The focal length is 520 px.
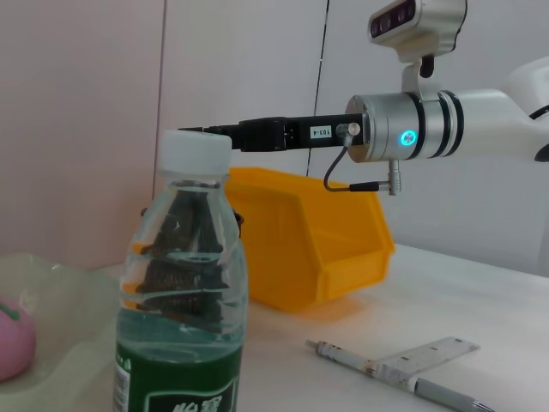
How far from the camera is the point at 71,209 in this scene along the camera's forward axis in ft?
1.784

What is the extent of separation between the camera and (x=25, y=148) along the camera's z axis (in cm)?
48.8

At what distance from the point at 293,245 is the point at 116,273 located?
0.219 m

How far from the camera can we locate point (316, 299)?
1.563ft

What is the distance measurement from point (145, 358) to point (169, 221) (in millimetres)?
60

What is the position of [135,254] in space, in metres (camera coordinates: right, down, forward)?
(-0.060, 0.021, 0.234)

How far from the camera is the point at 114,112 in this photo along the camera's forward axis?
56.6 cm

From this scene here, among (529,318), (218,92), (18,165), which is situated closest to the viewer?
(18,165)

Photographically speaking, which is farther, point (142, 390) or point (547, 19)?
point (547, 19)

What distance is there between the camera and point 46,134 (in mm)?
504

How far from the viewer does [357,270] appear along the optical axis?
51.5 cm

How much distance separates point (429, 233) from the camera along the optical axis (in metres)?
0.886

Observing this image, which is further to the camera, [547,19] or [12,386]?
[547,19]

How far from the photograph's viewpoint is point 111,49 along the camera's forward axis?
0.547 meters

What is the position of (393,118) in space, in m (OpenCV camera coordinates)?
(0.094, -0.068, 0.396)

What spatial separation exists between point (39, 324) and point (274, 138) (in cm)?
22.3

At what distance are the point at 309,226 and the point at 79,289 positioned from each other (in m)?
0.199

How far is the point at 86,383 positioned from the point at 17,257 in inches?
5.30

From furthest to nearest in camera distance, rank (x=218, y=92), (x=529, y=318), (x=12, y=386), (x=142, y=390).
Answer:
(x=218, y=92)
(x=529, y=318)
(x=12, y=386)
(x=142, y=390)

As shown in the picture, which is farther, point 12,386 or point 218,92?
point 218,92

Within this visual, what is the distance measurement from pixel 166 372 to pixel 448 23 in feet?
0.997

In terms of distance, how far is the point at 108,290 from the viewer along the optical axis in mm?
392

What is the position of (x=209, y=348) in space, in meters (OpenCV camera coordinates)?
(-0.026, 0.061, 0.229)
